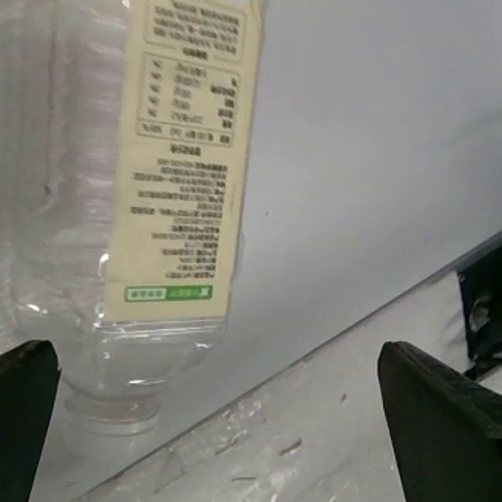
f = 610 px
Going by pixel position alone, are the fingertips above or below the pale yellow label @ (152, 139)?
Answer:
below
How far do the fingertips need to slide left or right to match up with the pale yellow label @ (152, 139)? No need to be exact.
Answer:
2 centimetres to the left
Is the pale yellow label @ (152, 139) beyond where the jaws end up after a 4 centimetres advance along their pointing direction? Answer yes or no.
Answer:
yes
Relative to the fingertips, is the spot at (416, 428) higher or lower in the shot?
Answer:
lower
